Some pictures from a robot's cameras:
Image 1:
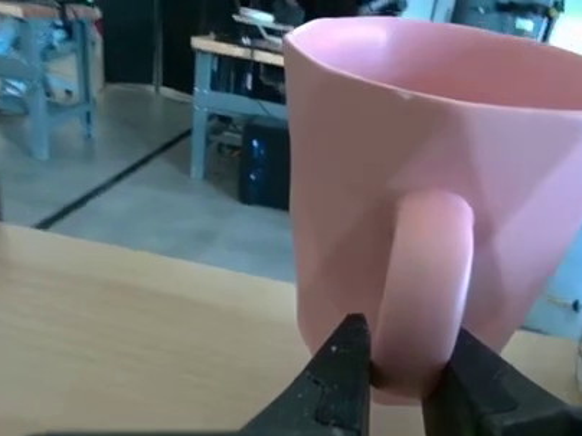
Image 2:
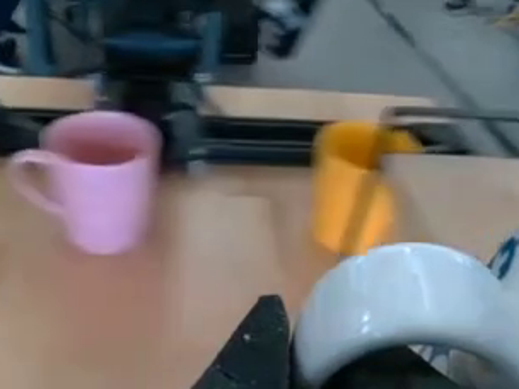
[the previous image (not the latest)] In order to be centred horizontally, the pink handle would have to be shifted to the left.
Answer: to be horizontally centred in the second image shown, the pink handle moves right.
